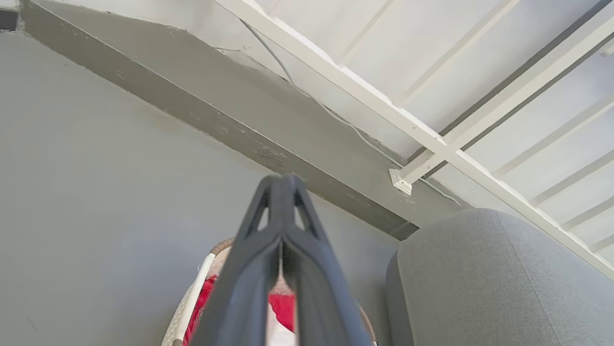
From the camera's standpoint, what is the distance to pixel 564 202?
111.5 centimetres

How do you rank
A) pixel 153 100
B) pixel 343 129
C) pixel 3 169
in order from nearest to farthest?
pixel 3 169, pixel 153 100, pixel 343 129

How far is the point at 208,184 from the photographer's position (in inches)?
25.96

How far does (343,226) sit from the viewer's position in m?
0.845

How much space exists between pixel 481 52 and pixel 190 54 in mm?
741

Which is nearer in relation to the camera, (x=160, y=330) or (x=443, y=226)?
(x=160, y=330)

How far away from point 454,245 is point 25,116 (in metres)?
0.752

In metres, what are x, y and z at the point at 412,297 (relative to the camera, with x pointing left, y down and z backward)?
(-0.188, 0.224, -0.652)

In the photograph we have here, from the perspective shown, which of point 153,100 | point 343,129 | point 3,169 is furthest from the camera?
point 343,129

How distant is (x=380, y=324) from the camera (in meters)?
0.713

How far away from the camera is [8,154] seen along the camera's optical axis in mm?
443

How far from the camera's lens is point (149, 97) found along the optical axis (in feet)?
2.220

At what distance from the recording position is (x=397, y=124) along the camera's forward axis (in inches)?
34.54

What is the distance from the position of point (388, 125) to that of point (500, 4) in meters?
0.431

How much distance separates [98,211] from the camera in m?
0.486

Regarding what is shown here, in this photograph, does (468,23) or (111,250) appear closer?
(111,250)

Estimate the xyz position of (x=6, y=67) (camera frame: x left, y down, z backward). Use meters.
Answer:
(0.510, -0.180, -0.517)

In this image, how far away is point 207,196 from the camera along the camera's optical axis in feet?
2.098

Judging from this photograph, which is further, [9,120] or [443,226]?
[443,226]

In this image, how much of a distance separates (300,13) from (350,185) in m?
0.456

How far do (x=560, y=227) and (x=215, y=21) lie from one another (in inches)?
46.50

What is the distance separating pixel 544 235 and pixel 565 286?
0.130 metres

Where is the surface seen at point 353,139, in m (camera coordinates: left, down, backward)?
(-0.132, -0.098, -1.023)
